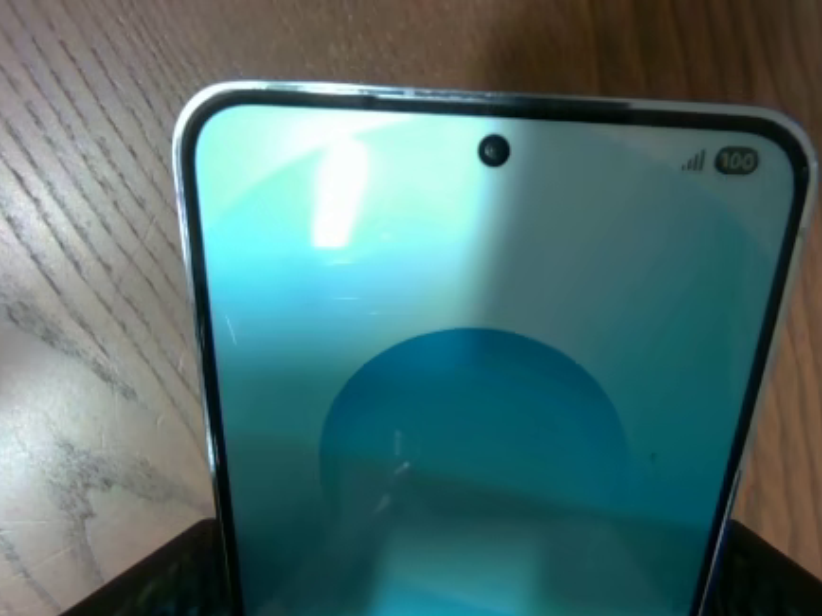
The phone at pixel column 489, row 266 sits 4.8 cm from the gripper's fingertips.
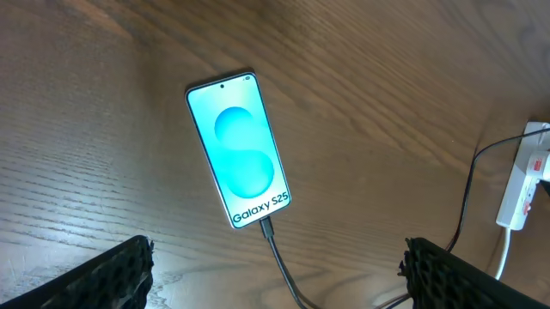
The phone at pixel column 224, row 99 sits 18.9 cm from the gripper's fingertips.
